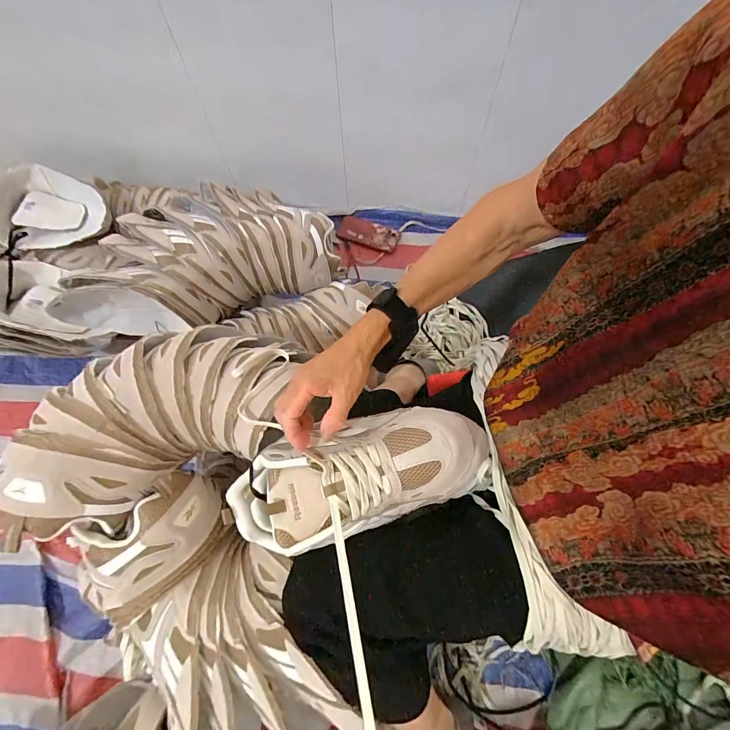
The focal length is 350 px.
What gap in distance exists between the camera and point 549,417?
31.2 cm

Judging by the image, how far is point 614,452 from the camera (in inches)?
9.03

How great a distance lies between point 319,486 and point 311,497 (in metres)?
0.012

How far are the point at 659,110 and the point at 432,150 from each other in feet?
2.278

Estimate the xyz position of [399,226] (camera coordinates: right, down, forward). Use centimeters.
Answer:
(8.9, -35.7, 89.9)

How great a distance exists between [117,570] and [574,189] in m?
0.540

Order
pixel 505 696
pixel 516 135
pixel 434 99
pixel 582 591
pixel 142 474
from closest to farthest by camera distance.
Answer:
pixel 582 591 → pixel 142 474 → pixel 505 696 → pixel 434 99 → pixel 516 135

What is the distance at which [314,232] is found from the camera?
57.5 centimetres

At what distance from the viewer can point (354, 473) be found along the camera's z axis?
0.350 metres

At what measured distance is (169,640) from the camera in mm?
382

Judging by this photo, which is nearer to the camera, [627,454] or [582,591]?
[627,454]

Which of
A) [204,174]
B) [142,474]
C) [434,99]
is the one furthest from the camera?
[204,174]

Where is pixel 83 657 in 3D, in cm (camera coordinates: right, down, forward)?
(-46.3, 48.1, 57.2)

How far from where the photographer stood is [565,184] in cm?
25.5

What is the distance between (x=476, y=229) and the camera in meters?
0.340

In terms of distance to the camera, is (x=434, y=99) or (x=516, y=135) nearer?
(x=434, y=99)

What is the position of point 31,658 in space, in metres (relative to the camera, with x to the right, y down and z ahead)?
(-0.546, 0.481, 0.570)

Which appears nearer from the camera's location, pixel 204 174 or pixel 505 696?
pixel 505 696

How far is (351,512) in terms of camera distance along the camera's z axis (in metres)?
0.340

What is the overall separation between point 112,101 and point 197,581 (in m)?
0.835

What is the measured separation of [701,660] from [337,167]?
36.03 inches

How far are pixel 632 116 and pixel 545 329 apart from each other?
0.499 feet

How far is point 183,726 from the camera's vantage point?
1.225 ft
